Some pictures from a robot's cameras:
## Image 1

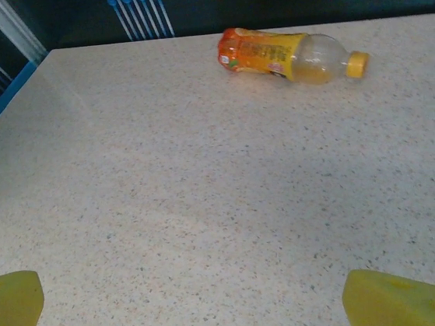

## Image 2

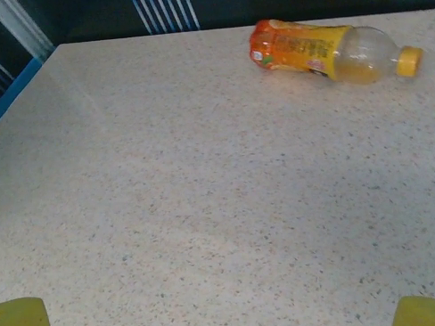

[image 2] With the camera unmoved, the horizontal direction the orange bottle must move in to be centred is left.
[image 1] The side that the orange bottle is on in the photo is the right.
